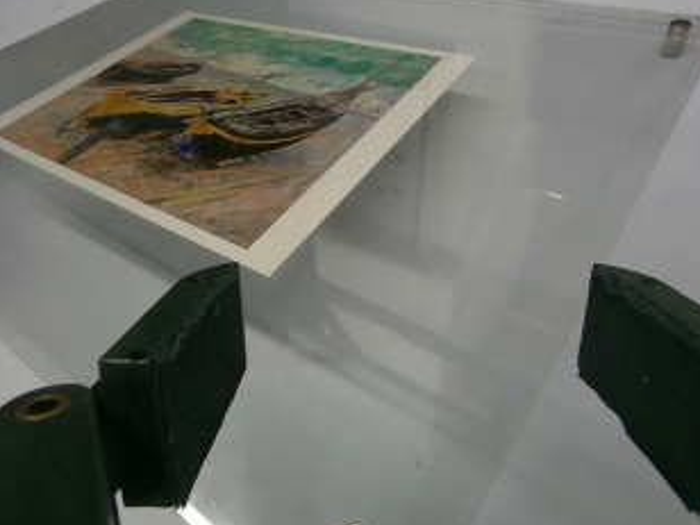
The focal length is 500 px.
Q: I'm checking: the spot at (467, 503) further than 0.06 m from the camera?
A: yes
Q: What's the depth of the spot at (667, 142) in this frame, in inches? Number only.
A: 6.9
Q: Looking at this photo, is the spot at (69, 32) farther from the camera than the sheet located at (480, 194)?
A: yes
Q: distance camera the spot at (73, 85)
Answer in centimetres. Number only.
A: 23.8
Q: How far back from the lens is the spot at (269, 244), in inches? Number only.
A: 5.7
